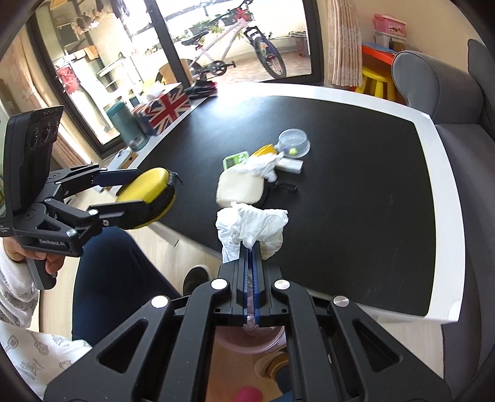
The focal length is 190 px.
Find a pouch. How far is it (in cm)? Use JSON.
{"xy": [239, 188], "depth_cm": 28.5}
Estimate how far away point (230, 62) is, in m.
1.417
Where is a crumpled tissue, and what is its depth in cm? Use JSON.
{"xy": [254, 225], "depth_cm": 11.8}
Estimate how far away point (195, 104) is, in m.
0.566
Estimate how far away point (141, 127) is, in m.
0.481
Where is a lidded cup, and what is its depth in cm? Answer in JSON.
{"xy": [294, 142], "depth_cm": 31.1}
